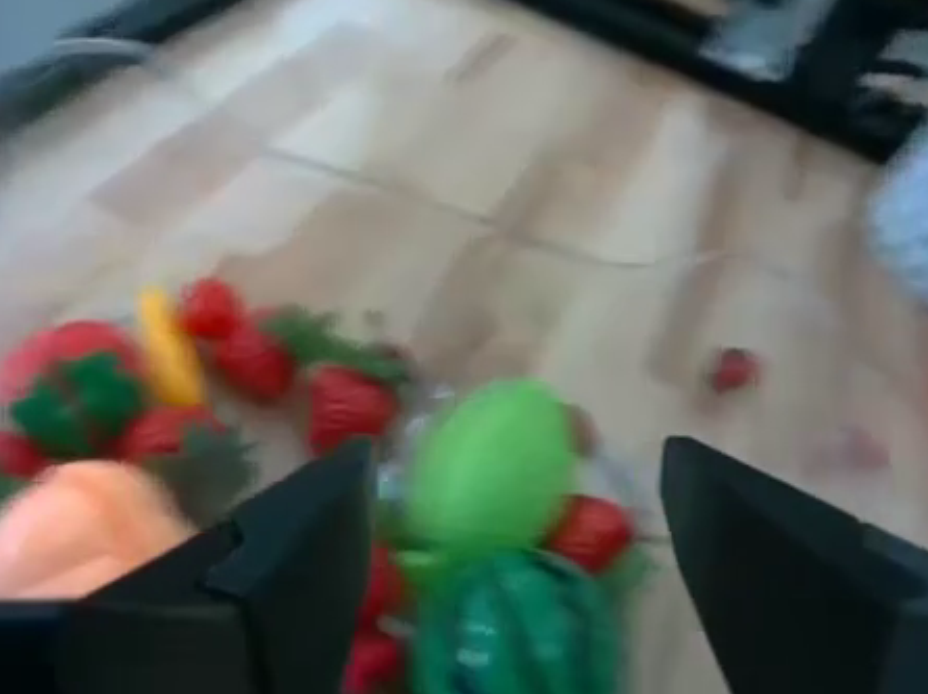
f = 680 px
1. Right or left: which direction should I push the ribbed orange toy pumpkin to close its gap with the photo's centre line?
right
2. To move the view from the ribbed orange toy pumpkin over to the green fruit near <493, 461>, should the camera pan right or left?
right
